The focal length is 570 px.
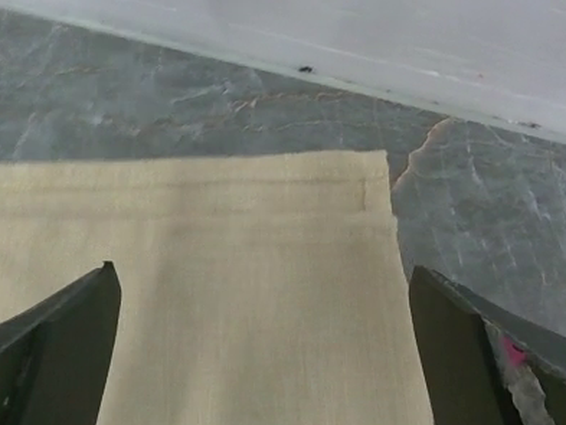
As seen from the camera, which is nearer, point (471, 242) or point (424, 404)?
point (424, 404)

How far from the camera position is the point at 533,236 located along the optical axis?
0.744 ft

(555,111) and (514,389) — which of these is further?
(555,111)

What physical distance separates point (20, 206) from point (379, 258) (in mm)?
129

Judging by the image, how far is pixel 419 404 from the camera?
198 millimetres

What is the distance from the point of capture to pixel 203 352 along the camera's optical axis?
0.19m

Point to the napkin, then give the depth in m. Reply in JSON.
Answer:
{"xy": [216, 291], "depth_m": 0.195}

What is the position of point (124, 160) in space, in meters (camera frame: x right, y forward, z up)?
(-0.058, 0.203, 0.019)

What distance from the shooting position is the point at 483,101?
0.24 metres

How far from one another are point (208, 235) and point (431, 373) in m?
0.10

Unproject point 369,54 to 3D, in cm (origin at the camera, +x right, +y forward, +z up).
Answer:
(3.5, 22.9, 6.4)

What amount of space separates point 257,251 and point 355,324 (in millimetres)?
44

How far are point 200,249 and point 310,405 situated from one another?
0.07 meters

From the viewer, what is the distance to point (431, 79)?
23.6cm

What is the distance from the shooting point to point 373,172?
221mm

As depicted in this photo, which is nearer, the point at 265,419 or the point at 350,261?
the point at 265,419

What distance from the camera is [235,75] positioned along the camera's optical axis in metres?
0.22

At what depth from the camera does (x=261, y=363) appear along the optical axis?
0.19 m
